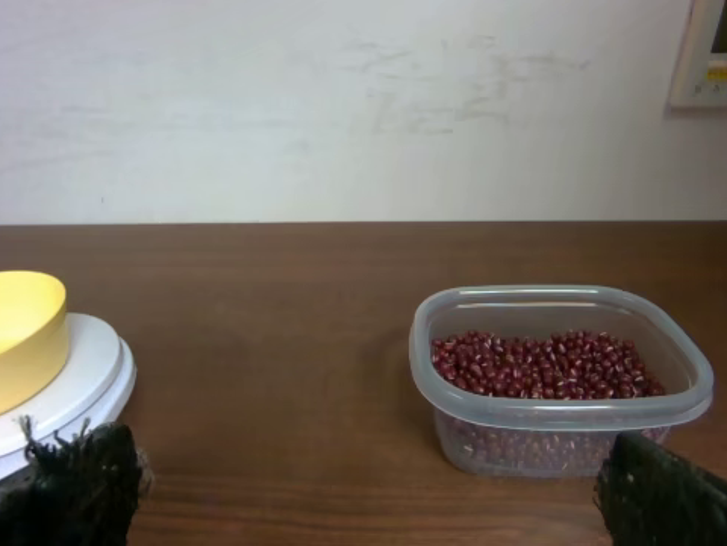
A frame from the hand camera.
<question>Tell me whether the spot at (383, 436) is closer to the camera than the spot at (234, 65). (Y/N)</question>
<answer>Y</answer>
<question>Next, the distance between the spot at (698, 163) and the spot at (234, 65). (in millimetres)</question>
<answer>557 mm</answer>
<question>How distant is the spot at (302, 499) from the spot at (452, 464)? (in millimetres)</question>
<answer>92 mm</answer>
